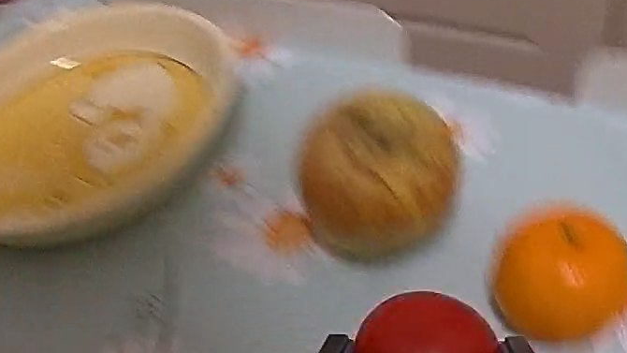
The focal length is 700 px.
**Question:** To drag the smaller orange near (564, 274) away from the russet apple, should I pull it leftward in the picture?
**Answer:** no

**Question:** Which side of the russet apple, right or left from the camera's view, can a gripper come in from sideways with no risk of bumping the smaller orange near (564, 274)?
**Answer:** left

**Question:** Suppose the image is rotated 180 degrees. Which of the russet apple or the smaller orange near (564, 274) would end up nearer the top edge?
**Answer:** the smaller orange

